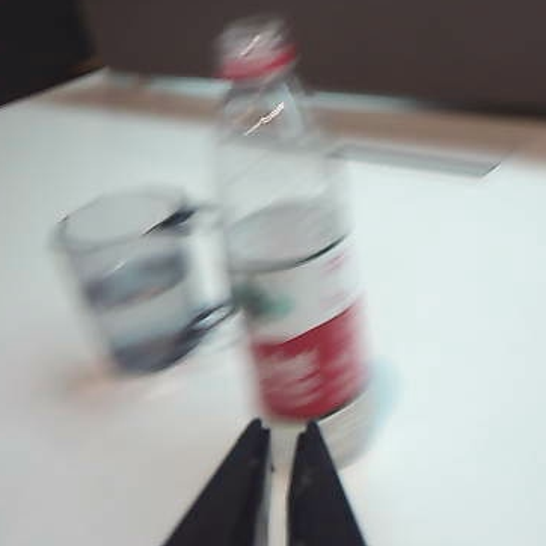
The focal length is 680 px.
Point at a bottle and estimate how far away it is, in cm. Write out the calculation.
Location: (294, 282)
Endpoints: (225, 228), (344, 208)
Apparent size = √((344 − 225)² + (228 − 208)²) = 121 px
Physical size ≈ 5.6 cm
Depth = focal length × physical size ÷ apparent size = 680 × 5.6 ÷ 121 = 31.5 cm
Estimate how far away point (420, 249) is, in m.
0.553
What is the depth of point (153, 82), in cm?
117.8
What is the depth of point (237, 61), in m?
0.287
